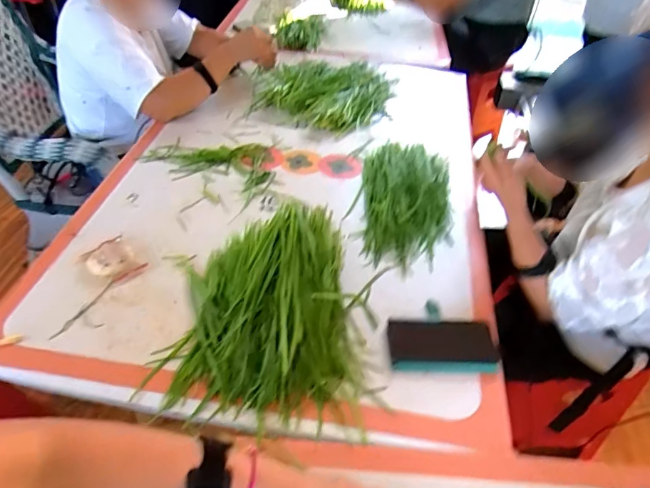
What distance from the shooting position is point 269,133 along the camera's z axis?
115.6 centimetres

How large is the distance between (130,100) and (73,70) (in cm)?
22.4

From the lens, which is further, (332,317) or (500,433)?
(332,317)

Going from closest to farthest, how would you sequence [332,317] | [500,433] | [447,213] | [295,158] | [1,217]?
[500,433] < [332,317] < [447,213] < [295,158] < [1,217]

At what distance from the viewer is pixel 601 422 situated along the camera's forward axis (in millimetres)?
1113

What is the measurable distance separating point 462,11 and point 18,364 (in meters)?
1.894

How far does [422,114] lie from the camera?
1317 mm

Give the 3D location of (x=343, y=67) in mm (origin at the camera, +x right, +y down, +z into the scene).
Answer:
(58, -539, 1391)

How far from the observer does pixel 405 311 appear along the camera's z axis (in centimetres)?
75.9

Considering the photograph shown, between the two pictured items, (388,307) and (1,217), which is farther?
(1,217)

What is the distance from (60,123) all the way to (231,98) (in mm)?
830

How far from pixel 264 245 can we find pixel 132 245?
0.903 ft

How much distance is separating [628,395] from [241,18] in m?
1.783

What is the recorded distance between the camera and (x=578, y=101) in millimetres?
1544

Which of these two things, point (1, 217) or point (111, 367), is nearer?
point (111, 367)

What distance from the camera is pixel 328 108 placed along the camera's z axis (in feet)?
3.901

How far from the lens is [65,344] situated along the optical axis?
2.313ft

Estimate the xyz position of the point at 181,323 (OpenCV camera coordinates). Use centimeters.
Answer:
(-23.0, 12.7, 72.8)

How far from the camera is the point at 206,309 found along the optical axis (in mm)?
722

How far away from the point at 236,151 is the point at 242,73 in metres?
0.447

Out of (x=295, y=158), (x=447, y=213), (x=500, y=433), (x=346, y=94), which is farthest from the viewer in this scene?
(x=346, y=94)

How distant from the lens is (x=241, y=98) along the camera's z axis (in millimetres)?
1258

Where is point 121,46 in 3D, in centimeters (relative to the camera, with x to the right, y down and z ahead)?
(-51.8, -50.3, 115.9)
